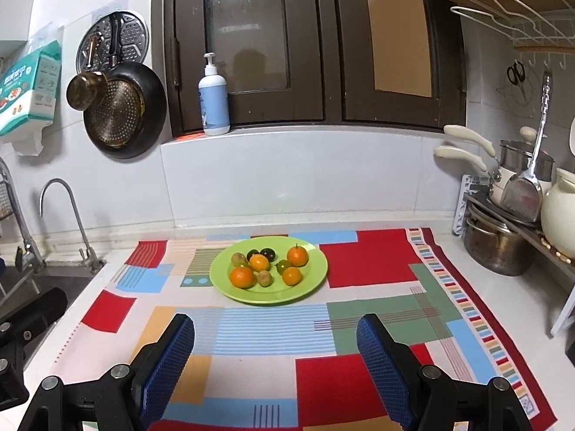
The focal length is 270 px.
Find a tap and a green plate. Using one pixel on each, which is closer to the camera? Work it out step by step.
Tap: pixel (91, 259), depth: about 54.4 cm
Green plate: pixel (275, 294), depth: about 42.4 cm
Depths: 42.4 < 54.4
Answer: green plate
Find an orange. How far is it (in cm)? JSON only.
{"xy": [241, 277], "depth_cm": 44.0}
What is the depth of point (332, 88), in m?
0.517
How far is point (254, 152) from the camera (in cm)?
53.1
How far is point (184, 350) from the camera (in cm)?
9.9
